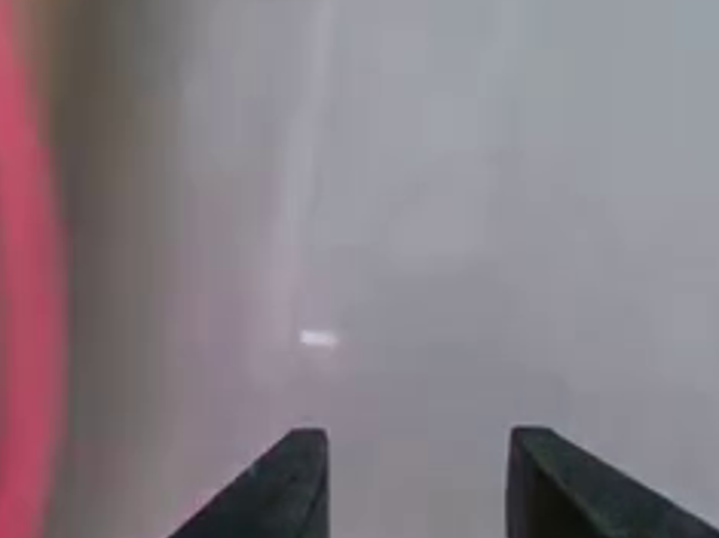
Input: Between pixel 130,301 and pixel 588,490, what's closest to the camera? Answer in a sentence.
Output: Pixel 588,490 is nearer the lens.
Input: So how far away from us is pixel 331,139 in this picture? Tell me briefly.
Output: 0.188 meters or so.
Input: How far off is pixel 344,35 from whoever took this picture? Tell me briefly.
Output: Around 0.189 meters.
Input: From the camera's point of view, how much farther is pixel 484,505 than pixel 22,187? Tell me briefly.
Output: Roughly 0.029 meters.
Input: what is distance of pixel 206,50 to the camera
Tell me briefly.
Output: Roughly 0.190 meters from the viewpoint.
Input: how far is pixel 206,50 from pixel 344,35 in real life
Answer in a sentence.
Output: I'd say 0.026 meters.
